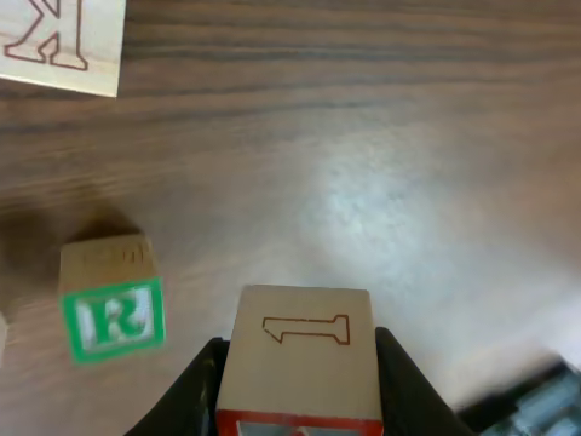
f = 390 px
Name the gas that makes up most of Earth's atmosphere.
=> Nitrogen makes up most of Earth's atmosphere.
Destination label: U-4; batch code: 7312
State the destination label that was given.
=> The destination label is U-4.
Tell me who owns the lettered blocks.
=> The photo can't show who owns the blocks.
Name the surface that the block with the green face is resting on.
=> a brown wood-grain surface
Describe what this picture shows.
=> A black gripper is at a wooden block marked with a 1-like character, above a brown wood-grain surface with a green-faced block and a pale block bearing a K.
Estimate the real-world distance between the red-printed cube at (292, 365) and the surface at (368, 160). (Unit: mm)
=> 127mm
